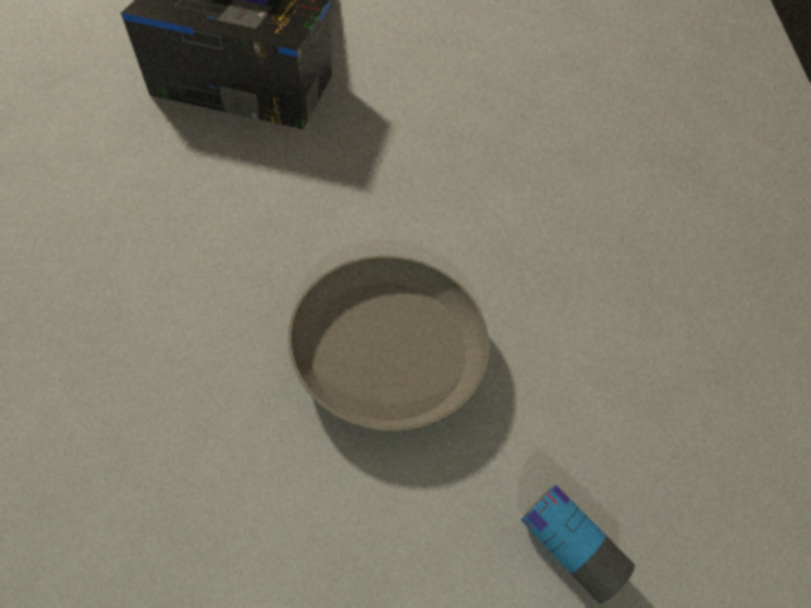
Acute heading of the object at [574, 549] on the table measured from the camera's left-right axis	48 deg
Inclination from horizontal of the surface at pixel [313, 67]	90 deg
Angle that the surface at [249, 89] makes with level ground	90 deg
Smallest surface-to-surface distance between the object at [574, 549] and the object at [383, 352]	0.06 m
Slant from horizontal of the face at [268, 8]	0 deg
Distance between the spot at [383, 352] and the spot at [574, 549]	0.15 m
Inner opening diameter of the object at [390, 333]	0.12 m
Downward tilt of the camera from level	55 deg
